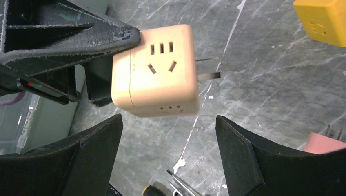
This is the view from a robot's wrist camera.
Right now, the yellow cube seen at (322, 20) is 20.4 centimeters from the gripper tips.
